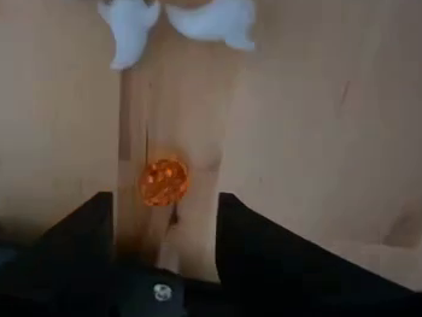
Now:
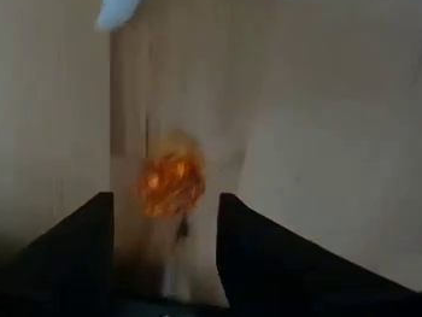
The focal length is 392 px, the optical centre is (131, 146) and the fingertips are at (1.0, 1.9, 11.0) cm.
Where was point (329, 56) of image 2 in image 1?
[278, 94]
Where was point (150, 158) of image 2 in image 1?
[148, 162]
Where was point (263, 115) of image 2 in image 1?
[233, 134]
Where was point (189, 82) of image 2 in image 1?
[179, 108]
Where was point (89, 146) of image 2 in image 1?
[102, 152]
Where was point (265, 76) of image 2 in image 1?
[234, 106]
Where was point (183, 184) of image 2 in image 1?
[172, 182]
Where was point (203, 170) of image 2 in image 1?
[188, 172]
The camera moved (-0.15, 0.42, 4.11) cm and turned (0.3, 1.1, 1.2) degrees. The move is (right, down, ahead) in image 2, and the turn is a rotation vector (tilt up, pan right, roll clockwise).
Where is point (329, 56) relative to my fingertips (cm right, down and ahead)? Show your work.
Same point in image 1: (278, 94)
Lens distortion: small
With the camera's turn undone = (278, 94) rotated by (-0.3, -1.1, -1.2) degrees = (268, 93)
Disparity in x = 268 - 329 = -61 px
Pixels from centre = 268 - 131 = 137 px
Depth = (focal length × move right - pixels from centre × move ahead) / disparity = (392 × (-0.15) - 137 × 4.11) / (-61) = (-58.8 - 563.07) / (-61) = -621.87 / (-61) = 10.2 cm
Right of the camera = (x - centre x) × depth / focal length = (329 - 131) × 10.2 / 392 = 5.2 cm
Down from the camera = (y - centre y) × depth / focal length = (56 - 146) × 10.2 / 392 = -2.3 cm
From the fingertips = (right, down, depth) - fingertips = (5.2, -2.3, 10.2) - (1.0, 1.9, 11.0) = (4.2, -4.2, -0.8) cm
Between the fingers? no
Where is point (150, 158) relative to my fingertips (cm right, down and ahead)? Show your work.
Same point in image 1: (148, 162)
Lens distortion: small
With the camera's turn undone = (148, 162) rotated by (-0.3, -1.1, -1.2) degrees = (141, 164)
Disparity in x = 141 - 150 = -9 px, too small to triangulate
Depth ≈ 12.9 cm
Right of the camera = (x - centre x) × depth / focal length = (150 - 131) × 12.9 / 392 = 0.6 cm
Down from the camera = (y - centre y) × depth / focal length = (158 - 146) × 12.9 / 392 = 0.4 cm
From the fingertips = (right, down, depth) - fingertips = (0.6, 0.4, 12.9) - (1.0, 1.9, 11.0) = (-0.4, -1.5, 1.9) cm
Between the fingers? no
